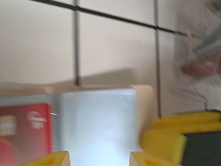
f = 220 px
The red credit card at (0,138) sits 11.5 centimetres from the camera.
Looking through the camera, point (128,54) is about 20.0 centimetres away.
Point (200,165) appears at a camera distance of 14.0 centimetres.
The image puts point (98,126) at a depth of 16.3 centimetres.
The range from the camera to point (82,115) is 15.6 centimetres.
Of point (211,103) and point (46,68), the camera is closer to point (46,68).
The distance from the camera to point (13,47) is 13.3 centimetres.
